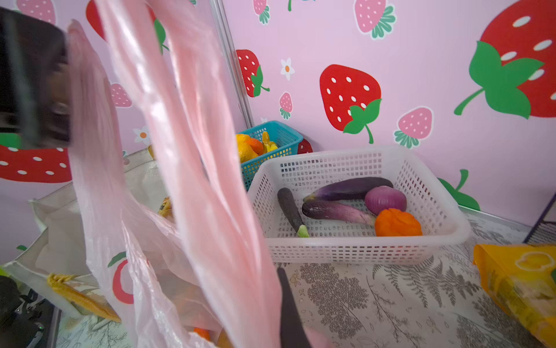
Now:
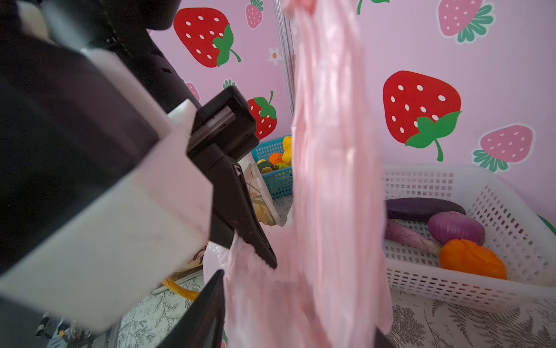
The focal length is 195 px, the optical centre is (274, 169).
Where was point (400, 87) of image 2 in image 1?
[333, 79]
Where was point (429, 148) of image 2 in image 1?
[361, 133]
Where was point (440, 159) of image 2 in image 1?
[371, 142]
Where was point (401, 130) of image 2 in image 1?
[338, 118]
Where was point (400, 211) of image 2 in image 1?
[343, 192]
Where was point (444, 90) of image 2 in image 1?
[367, 80]
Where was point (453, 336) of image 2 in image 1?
[389, 292]
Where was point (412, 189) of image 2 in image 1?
[351, 171]
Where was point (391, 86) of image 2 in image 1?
[326, 79]
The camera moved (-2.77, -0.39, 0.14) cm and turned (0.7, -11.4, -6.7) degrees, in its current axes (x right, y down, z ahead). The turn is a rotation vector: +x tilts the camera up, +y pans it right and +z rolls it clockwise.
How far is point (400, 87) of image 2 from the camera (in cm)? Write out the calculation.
Match in image 1: (333, 79)
Lens distortion: small, but non-square pixels can throw off triangulation
Estimated depth: about 48.5 cm
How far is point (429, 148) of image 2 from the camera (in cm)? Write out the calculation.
Match in image 1: (361, 133)
Lens distortion: small
Corrected for the turn = (361, 133) rotated by (-0.7, 11.4, 6.7) degrees = (417, 145)
Parallax in x = 417 - 429 = -12 px
Pixels from centre = 417 - 274 = 143 px
Depth = (focal length * move right - pixels from centre * move ahead) / parallax = (195 * (-2.77) - 143 * 0.14) / (-12) = (-540.15 - 20.02) / (-12) = -560.17 / (-12) = 46.7 cm
